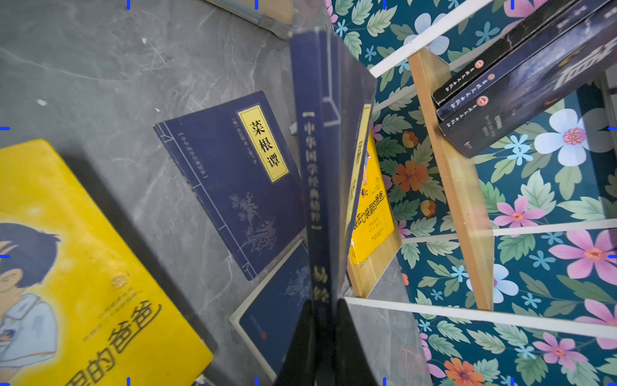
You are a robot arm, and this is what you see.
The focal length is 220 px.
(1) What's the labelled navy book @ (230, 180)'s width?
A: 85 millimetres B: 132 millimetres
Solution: B
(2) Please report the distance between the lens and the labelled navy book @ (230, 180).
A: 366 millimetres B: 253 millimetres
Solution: B
